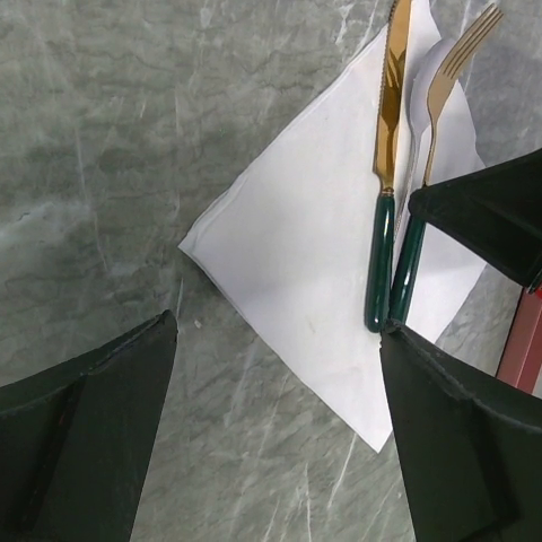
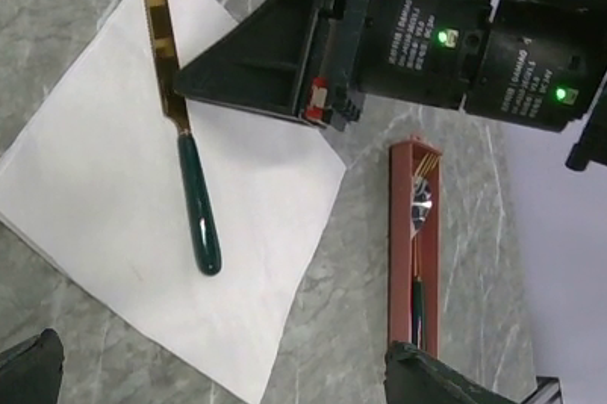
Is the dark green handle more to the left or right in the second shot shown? left
